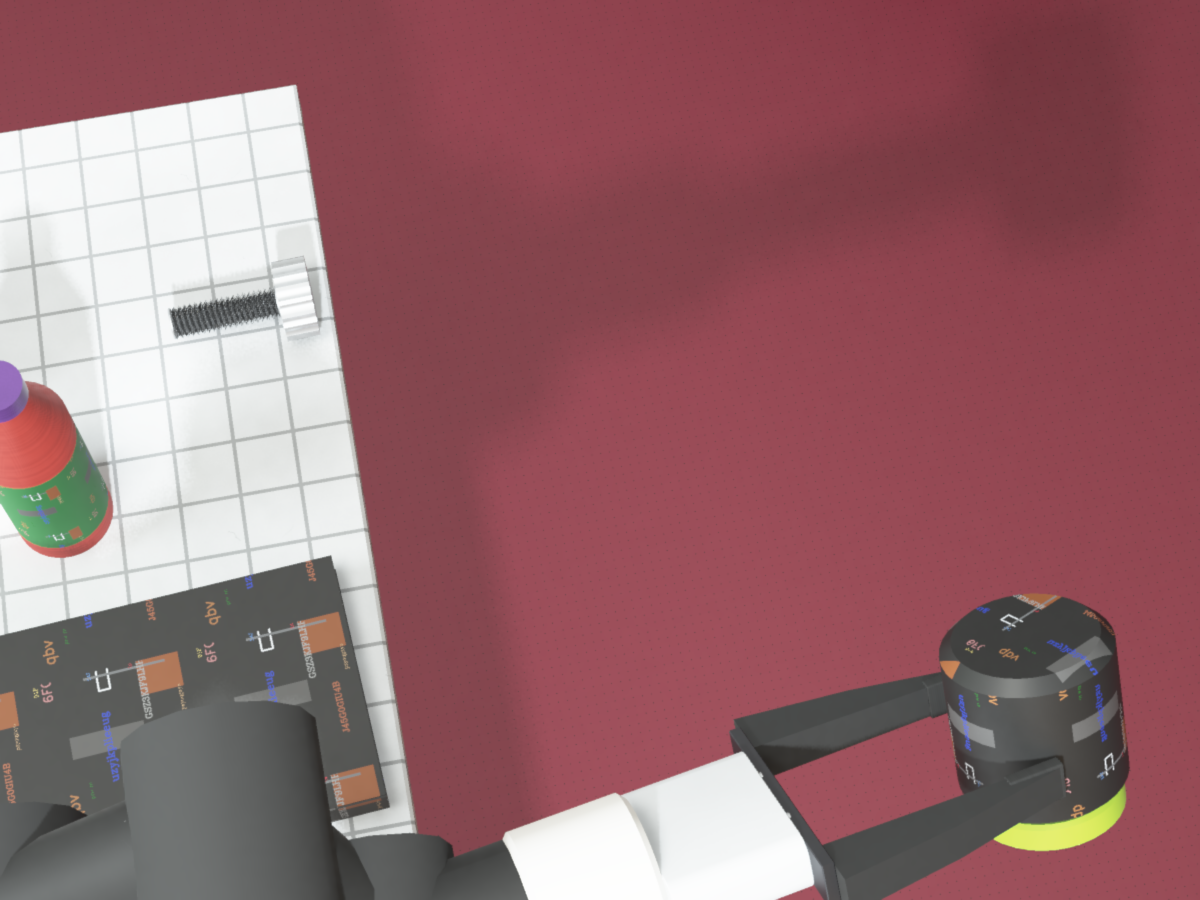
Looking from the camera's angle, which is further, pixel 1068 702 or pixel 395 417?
pixel 395 417

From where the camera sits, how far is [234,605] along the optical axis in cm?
126.0

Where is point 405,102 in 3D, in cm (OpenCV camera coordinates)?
(-19.9, -35.6, 231.2)

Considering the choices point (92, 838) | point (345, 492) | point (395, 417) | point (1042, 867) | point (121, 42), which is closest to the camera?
point (92, 838)

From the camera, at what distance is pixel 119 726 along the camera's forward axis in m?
1.231

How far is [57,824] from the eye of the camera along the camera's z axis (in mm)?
1002

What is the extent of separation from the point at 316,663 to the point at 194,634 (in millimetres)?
71

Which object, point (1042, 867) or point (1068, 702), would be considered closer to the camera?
point (1068, 702)

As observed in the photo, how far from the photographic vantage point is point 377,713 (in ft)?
4.123

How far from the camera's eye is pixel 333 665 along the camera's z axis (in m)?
1.245

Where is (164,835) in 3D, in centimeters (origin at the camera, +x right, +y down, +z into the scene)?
(-17.6, 15.6, 91.5)

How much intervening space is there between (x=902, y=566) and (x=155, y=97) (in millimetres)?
901

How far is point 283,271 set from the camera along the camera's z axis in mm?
1323

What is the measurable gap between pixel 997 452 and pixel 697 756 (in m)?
0.416

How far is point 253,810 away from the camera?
0.915 m

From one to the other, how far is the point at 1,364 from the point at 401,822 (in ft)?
1.065

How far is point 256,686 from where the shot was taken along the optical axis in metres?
1.240

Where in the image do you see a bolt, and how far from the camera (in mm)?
[280, 302], 1315 mm
